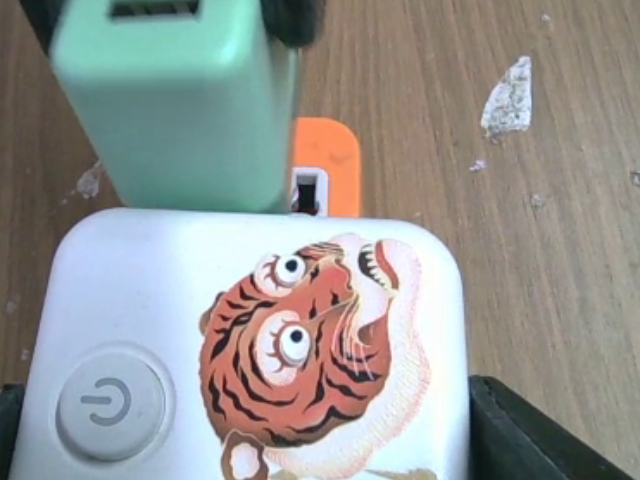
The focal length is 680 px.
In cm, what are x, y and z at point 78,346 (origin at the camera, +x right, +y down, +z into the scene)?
(-3.1, 1.4, 8.5)

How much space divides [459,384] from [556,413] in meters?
0.10

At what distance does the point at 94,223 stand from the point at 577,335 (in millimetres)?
130

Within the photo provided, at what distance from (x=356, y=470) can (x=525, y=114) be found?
0.15 meters

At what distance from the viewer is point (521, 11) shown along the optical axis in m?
0.21

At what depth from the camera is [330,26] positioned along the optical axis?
0.21 meters

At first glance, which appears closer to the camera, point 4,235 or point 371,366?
point 371,366

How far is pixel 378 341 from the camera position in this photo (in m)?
0.09

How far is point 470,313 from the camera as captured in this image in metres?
0.18

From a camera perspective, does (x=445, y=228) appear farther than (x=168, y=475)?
Yes

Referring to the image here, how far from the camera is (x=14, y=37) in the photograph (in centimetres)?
21.7

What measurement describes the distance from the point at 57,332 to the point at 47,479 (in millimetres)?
18

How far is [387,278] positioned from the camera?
89 millimetres

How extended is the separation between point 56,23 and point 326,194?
81 mm

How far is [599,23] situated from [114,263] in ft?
0.59

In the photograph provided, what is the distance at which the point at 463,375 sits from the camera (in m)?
0.09

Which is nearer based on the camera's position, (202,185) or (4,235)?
(202,185)

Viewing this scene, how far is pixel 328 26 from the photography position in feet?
0.70

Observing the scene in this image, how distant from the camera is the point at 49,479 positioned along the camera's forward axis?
79mm

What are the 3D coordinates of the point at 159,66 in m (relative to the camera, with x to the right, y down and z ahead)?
(-0.019, -0.021, 0.078)

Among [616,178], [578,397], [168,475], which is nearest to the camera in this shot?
[168,475]

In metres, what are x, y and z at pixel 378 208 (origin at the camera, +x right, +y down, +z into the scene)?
(0.016, -0.009, 0.192)

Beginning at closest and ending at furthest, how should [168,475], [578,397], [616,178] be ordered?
[168,475] < [578,397] < [616,178]
